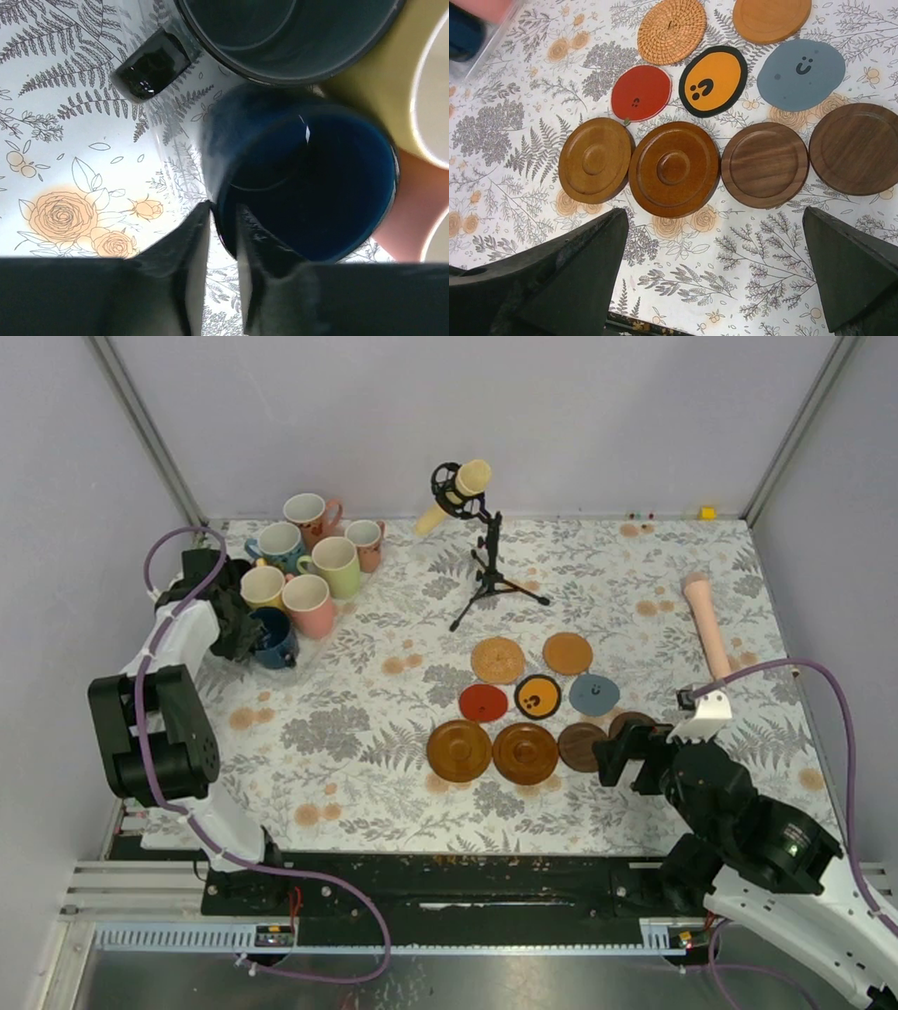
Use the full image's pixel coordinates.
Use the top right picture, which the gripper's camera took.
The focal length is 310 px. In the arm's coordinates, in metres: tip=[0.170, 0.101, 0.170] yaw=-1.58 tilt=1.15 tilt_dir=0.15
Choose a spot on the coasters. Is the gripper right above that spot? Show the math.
Coasters: at (764, 164)
Spot straight below the gripper: (774, 236)
Error right in the picture ~ -0.006 m
Error up in the picture ~ 0.072 m
Picture right, in the arm's axes = (cos(yaw), sin(yaw)) = (cos(-1.58), sin(-1.58)) = (-0.009, -1.000)
Picture up, in the arm's axes = (-sin(yaw), cos(yaw)) = (1.000, -0.009)
Move = error right * picture right + error up * picture up = -0.006 * (-0.009, -1.000) + 0.072 * (1.000, -0.009) = (0.072, 0.005) m
New position = tip + move = (0.170, 0.101) + (0.072, 0.005) = (0.242, 0.106) m
Length of the move = sqrt(0.072**2 + 0.005**2) = 0.072 m
Lined up (within 0.02 m)? 0.072 >= 0.02, so no
